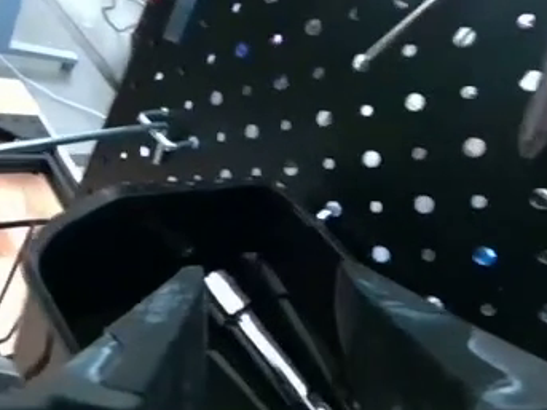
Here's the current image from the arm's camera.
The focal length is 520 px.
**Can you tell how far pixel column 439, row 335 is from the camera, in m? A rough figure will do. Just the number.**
0.07

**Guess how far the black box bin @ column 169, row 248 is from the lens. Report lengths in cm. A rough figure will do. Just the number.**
19

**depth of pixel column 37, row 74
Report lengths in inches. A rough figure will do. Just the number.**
78

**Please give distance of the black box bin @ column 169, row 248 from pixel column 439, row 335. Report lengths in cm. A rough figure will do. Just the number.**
13

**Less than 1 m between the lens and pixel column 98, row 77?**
No

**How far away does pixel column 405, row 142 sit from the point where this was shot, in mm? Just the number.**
189

